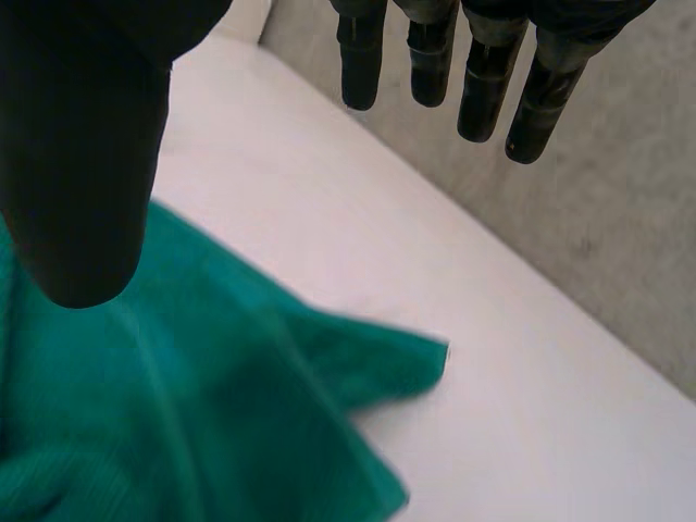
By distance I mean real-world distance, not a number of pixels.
how far away is pixel <595, 335> from pixel <225, 20>
Reply in plain English.
=> Approximately 862 mm.
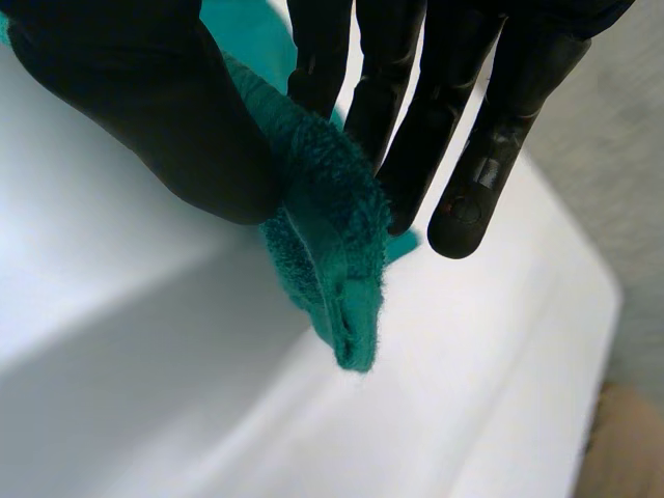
how far away is pixel <528, 167> from pixel <632, 384>
Reply in plain English.
=> Approximately 464 mm.
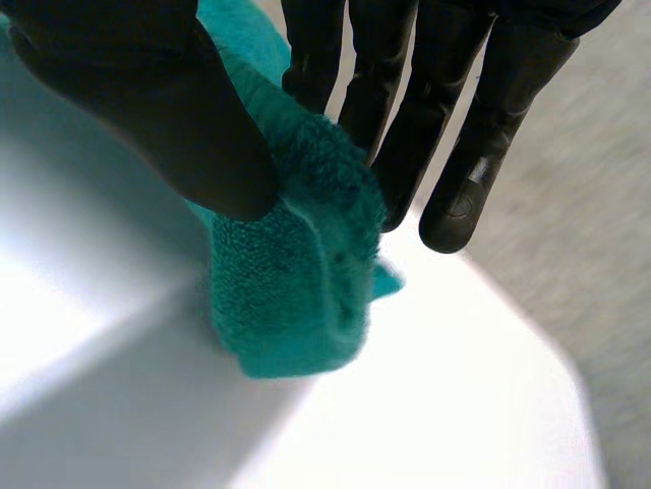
how far away is pixel <442, 400> from pixel <633, 85>
Reply in plain English.
=> Approximately 449 mm.
